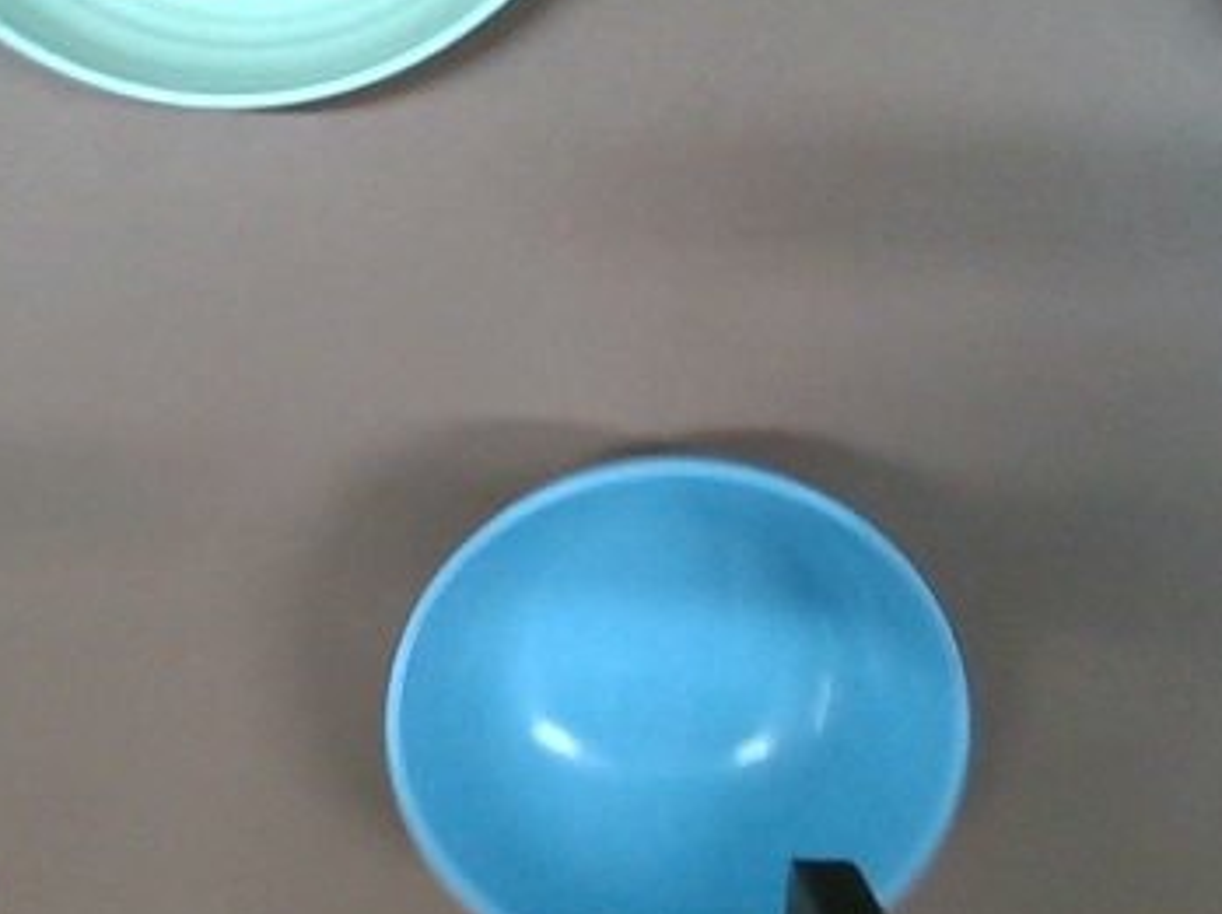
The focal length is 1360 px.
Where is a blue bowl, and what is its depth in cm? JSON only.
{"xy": [677, 681], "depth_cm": 36.8}
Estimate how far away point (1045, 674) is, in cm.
36.5
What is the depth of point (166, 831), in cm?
39.6
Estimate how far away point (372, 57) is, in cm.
31.4
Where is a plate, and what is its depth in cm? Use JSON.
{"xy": [334, 8], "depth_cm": 32.7}
